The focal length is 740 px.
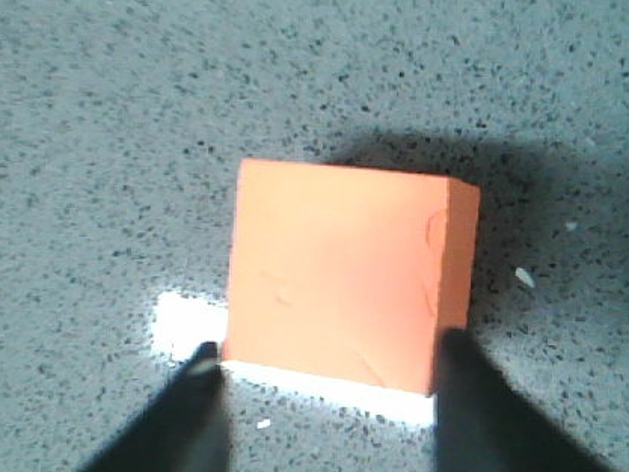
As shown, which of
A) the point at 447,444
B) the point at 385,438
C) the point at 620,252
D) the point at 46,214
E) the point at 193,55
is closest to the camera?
the point at 447,444

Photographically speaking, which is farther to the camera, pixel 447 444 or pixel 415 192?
pixel 415 192

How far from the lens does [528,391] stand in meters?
0.248

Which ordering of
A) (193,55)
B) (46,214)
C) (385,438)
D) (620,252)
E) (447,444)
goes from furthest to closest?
(46,214)
(193,55)
(385,438)
(620,252)
(447,444)

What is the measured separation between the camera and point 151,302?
11.49 inches

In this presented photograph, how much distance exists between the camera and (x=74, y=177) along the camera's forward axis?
30.2 centimetres

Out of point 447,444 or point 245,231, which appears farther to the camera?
point 245,231

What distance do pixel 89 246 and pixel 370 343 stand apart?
14.7 cm

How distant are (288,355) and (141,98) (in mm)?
136

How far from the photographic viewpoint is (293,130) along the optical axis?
0.272 m

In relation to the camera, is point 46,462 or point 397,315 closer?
point 397,315

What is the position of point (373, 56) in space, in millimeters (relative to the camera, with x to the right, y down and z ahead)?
(21, -64, 262)

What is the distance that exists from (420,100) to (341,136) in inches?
1.22

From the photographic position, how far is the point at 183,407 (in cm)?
9.3

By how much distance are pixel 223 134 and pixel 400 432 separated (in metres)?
0.125

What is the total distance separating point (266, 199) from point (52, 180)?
5.39 inches

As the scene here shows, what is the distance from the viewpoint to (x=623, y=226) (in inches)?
9.33

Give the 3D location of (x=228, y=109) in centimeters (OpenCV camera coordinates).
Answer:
(-3.3, -4.8, 28.0)

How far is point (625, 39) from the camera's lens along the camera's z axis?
0.235 meters

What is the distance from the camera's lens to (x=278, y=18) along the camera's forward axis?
0.895ft

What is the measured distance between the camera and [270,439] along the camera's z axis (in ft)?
0.906

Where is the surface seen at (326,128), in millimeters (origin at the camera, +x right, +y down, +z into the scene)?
(4, -39, 268)

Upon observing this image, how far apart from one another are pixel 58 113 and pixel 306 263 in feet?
0.508
